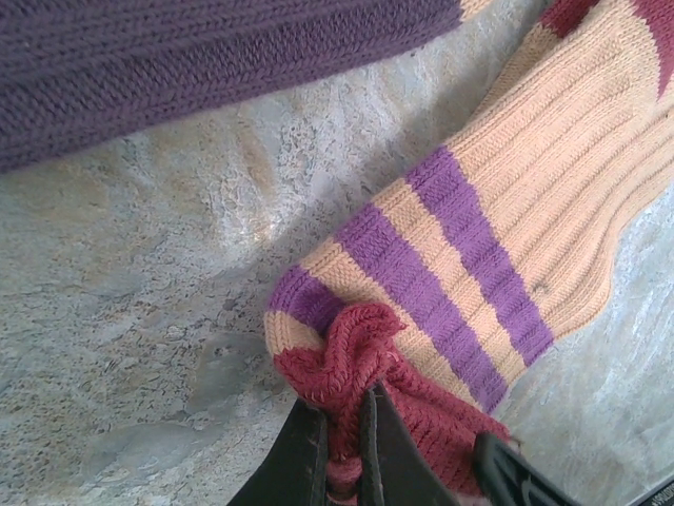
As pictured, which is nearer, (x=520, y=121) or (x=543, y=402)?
(x=520, y=121)

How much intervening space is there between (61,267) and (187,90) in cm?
4.0

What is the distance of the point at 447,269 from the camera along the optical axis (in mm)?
106

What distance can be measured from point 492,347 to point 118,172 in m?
0.110

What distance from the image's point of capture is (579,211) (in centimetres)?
12.4

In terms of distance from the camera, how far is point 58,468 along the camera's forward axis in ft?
0.276

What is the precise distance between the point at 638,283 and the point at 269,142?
184mm

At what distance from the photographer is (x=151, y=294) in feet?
0.272

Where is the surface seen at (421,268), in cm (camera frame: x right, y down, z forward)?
(2.1, 0.3, 10.2)

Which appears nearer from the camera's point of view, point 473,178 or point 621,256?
point 473,178

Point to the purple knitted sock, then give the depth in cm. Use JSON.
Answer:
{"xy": [211, 53], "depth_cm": 6.4}

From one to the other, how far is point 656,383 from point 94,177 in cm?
29.0

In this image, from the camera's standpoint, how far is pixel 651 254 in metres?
0.182

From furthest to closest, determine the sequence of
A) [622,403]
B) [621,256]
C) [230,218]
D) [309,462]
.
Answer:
[622,403], [621,256], [230,218], [309,462]

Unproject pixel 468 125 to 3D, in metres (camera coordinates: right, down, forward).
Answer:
(0.031, -0.030, 0.097)

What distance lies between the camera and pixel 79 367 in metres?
0.080

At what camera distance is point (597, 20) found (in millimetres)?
99

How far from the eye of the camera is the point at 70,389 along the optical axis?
81 mm
